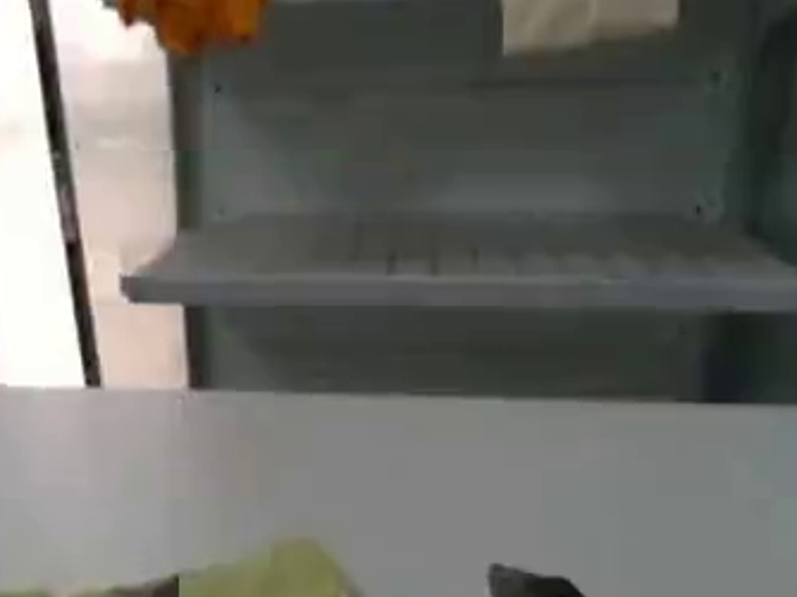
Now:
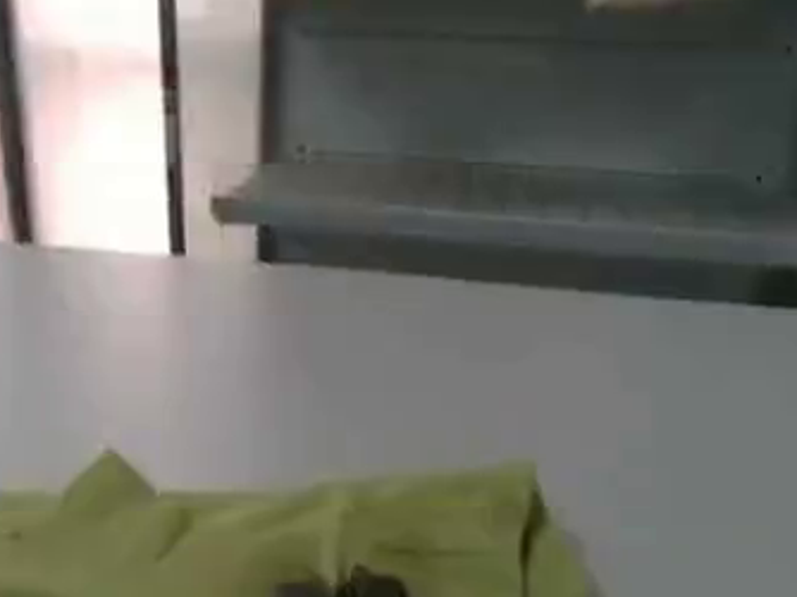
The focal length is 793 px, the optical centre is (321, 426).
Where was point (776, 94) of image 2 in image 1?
[708, 124]
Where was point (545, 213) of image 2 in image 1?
[480, 269]
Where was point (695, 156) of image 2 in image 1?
[632, 191]
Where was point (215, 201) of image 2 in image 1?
[127, 281]
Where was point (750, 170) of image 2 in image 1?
[689, 202]
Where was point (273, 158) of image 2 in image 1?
[191, 224]
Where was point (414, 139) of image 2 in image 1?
[340, 193]
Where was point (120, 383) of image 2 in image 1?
out of view
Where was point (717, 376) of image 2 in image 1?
[685, 524]
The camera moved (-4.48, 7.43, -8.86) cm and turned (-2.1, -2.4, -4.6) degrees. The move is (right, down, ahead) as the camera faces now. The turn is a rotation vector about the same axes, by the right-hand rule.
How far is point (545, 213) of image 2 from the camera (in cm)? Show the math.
Same point in image 1: (480, 269)
Lens distortion: small
With the camera's turn undone = (480, 269) rotated by (2.1, 2.4, 4.6) degrees = (530, 252)
Shift in y = 252 − 213 = 39 px
Pixels from centre = 252 − 426 = -174 px
Depth = (focal length × move down − pixels from centre × move ahead) / shift = (793 × 7.43 − (-174) × (-8.86)) / 39 = (5891.99 − 1541.64) / 39 = 4350.35 / 39 = 111.5 cm
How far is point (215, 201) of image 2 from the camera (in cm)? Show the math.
Same point in image 1: (127, 281)
Lens distortion: small
With the camera's turn undone = (127, 281) rotated by (2.1, 2.4, 4.6) degrees = (174, 238)
Shift in x = 174 − 215 = -41 px
Pixels from centre = 174 − 321 = -147 px
Depth = (focal length × move right − pixels from centre × move ahead) / shift = (793 × (-4.48) − (-147) × (-8.86)) / (-41) = (-3552.64 − 1302.42) / (-41) = -4855.06 / (-41) = 118.4 cm
